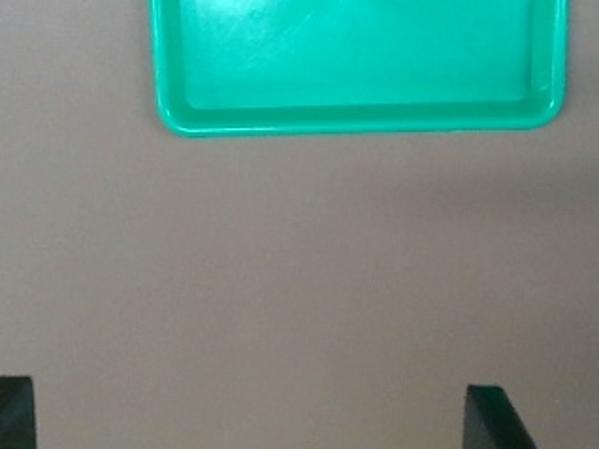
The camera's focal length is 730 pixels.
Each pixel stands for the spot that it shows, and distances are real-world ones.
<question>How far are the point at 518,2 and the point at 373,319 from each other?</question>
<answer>~308 millimetres</answer>
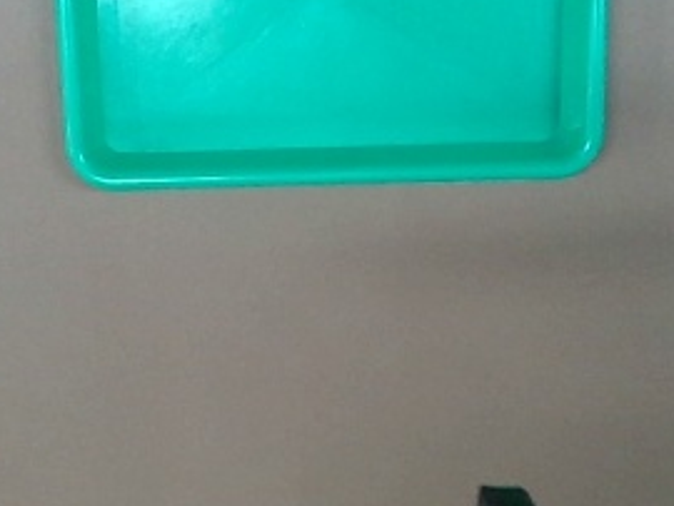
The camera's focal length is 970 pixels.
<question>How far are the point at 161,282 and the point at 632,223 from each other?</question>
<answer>~315 millimetres</answer>
